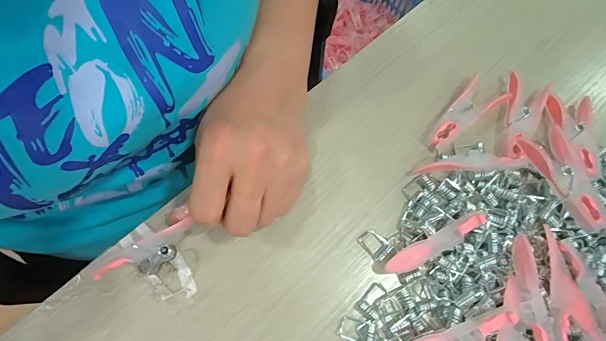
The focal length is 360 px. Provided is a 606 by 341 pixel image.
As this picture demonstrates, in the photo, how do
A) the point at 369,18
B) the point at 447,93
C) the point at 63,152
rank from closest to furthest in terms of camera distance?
the point at 63,152, the point at 447,93, the point at 369,18

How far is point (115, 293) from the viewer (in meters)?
0.234

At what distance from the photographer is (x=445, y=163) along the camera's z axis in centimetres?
27.1

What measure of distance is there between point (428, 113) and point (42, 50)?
0.256 meters

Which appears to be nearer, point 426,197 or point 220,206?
point 220,206

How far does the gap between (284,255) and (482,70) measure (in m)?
0.229

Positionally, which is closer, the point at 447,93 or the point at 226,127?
the point at 226,127

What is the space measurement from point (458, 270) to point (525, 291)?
0.137 ft

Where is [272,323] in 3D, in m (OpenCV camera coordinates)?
(-0.020, 0.099, 0.236)

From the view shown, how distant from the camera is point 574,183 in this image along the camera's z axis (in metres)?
0.256

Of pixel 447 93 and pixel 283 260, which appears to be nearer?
pixel 283 260

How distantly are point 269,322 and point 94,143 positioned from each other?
0.491 ft

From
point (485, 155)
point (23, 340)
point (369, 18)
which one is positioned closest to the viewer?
point (23, 340)

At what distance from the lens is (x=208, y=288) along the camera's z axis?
24.0 cm

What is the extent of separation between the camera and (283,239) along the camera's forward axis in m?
0.252

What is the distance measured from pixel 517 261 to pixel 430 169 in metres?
0.084

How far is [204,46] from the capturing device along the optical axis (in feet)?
0.663

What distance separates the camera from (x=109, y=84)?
0.187m

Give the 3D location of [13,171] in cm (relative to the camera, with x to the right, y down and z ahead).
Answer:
(-13.7, 0.0, 17.2)

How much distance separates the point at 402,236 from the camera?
0.260 meters

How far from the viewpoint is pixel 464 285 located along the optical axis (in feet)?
0.795

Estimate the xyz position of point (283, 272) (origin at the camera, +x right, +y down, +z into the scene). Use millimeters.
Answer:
(-13, 69, 246)
